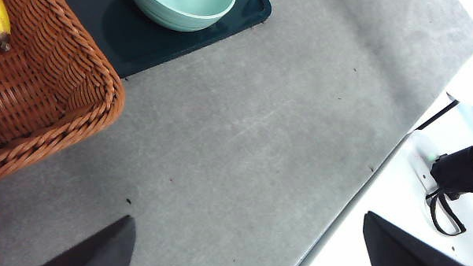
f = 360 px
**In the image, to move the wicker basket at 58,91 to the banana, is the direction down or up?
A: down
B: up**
B

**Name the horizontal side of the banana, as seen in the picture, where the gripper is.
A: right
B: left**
A

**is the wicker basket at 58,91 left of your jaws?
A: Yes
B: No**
A

